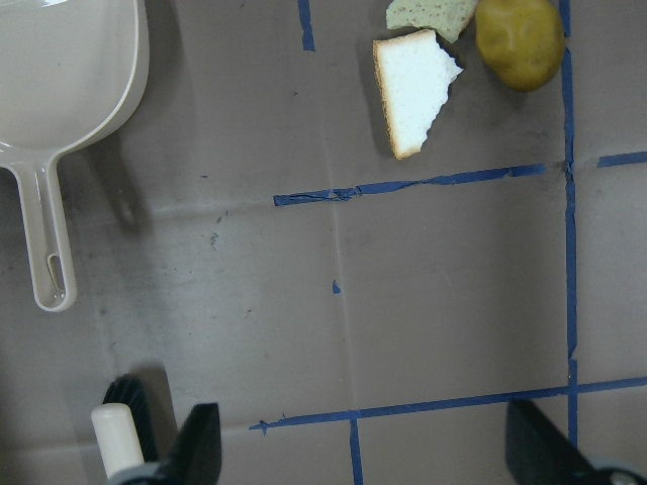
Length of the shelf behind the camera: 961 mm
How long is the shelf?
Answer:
The shelf is 961 mm long.
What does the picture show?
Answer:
A gripper's view of a grey surface marked with blue tape, holding a white pan-like object with a handle, a bread-like slice, a rounded yellowish item and a white and black object.
Not the pixel distance, the real one: how far is the point at 519,41 from point 287,208 in inches? No need to be exact. Number only.
Answer:
10
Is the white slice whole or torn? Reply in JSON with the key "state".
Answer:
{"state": "torn"}
Camera distance of the point at 519,41 in inches? No need to be exact. Number only.
Answer:
15
